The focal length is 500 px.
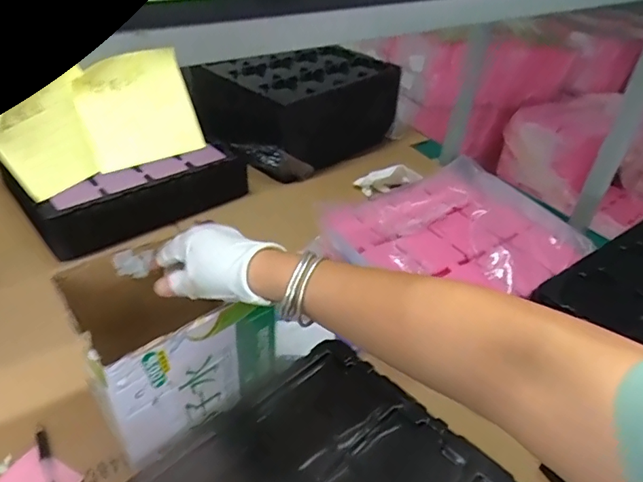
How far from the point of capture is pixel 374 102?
1.189 meters

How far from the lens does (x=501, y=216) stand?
85.1cm

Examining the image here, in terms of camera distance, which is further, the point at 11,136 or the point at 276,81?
the point at 276,81

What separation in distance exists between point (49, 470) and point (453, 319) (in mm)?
477

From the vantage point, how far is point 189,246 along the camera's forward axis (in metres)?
0.457

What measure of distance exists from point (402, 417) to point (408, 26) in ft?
2.635

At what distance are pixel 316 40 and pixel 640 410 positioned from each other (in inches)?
42.41

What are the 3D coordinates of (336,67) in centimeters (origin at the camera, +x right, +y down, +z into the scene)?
(3.4, -40.4, 116.9)

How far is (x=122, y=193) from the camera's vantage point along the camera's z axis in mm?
848

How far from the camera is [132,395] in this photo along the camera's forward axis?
1.464 feet

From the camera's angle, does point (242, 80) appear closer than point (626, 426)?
No

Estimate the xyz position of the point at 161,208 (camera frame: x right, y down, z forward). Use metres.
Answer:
(-0.290, -0.060, 0.911)

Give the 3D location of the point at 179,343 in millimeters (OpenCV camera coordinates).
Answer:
(-130, 94, 461)

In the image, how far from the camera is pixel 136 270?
548 millimetres

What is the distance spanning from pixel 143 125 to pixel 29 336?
0.468 m

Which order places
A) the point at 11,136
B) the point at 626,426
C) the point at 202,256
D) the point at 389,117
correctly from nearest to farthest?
the point at 626,426 < the point at 11,136 < the point at 202,256 < the point at 389,117

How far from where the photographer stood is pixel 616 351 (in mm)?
317

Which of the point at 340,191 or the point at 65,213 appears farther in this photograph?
the point at 340,191

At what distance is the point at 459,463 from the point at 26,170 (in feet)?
1.542

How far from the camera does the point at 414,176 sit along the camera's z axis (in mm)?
1070

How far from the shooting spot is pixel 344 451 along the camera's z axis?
0.548m

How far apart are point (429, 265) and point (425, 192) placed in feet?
0.709

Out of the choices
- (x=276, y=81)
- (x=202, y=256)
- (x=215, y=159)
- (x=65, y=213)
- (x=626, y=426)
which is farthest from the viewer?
(x=276, y=81)
